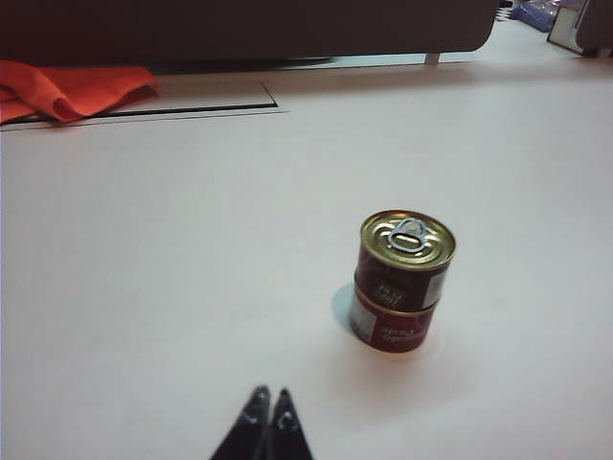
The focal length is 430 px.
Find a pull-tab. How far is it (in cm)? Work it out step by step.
Location: (412, 227)
Opposite edges: (397, 224), (422, 249)
Apparent size = sqrt((422 - 397)^2 + (249 - 224)^2) = 35 px
Real size: about 2.2 cm
Distance from the camera = focal length * real size / apparent size = 430 * 2.2 / 35 = 27.0 cm
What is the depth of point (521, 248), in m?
0.372
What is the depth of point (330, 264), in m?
0.339
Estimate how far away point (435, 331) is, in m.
0.293
